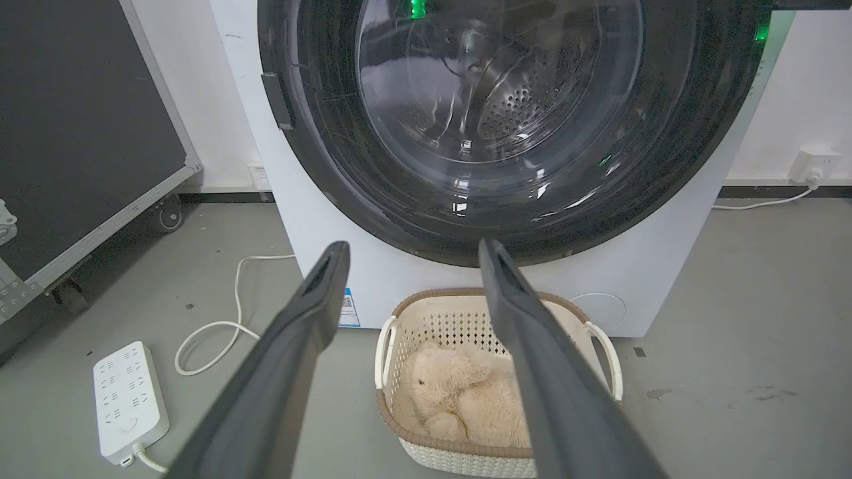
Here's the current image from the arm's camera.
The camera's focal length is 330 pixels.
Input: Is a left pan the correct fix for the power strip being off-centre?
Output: Yes
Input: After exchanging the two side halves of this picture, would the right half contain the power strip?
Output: Yes
